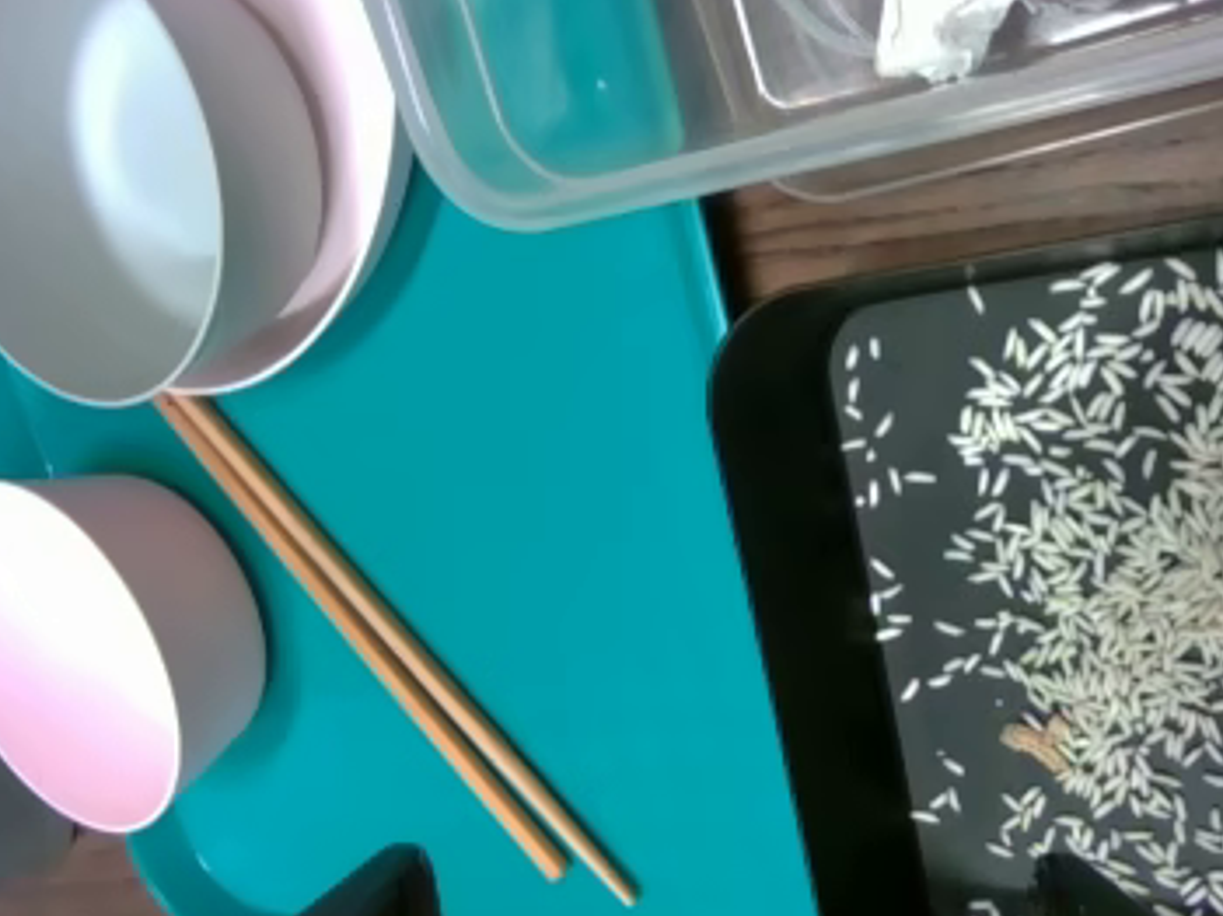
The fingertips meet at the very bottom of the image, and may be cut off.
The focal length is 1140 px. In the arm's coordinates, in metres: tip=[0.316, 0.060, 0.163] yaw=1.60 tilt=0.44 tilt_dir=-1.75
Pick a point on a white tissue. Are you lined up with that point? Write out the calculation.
White tissue: pixel (938, 12)
Going straight down, the gripper lands at: (1063, 423)
Gap right in the image ≈ -0.026 m
Gap up in the image ≈ 0.080 m
Image right, in the arm's axes = (cos(yaw), sin(yaw)) = (cos(1.60), sin(1.60)) = (-0.029, 1.000)
Image up, in the arm's axes = (-sin(yaw), cos(yaw)) = (-1.000, -0.029)
Move = gap right × image right + gap up × image up = -0.026 × (-0.029, 1.000) + 0.080 × (-1.000, -0.029) = (-0.079, -0.028) m
Goal = tip + move = (0.316, 0.060) + (-0.079, -0.028) = (0.237, 0.032) m
Length of the move = √((-0.079)² + (-0.028)²) = 0.084 m
Lined up (within 0.02 m)? 0.084 ≥ 0.02, so no
